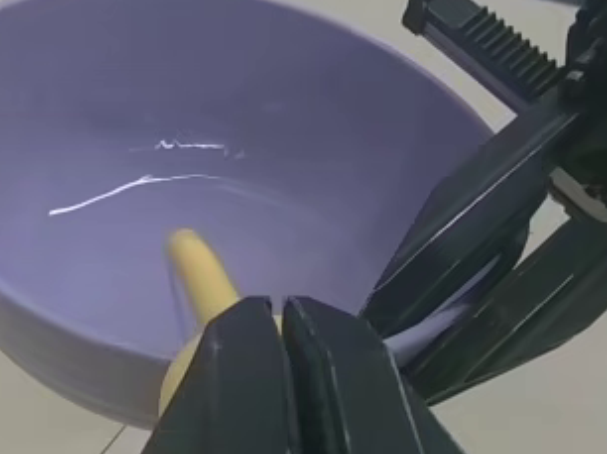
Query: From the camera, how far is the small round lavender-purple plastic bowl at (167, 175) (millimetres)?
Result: I'd estimate 214 mm.
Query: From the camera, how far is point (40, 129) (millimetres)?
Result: I'd estimate 187 mm.
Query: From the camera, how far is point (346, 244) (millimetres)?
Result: I'd estimate 205 mm.
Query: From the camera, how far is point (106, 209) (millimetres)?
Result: I'd estimate 201 mm.
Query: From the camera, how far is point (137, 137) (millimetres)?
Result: I'd estimate 208 mm.
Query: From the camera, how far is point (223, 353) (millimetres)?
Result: I'd estimate 75 mm.
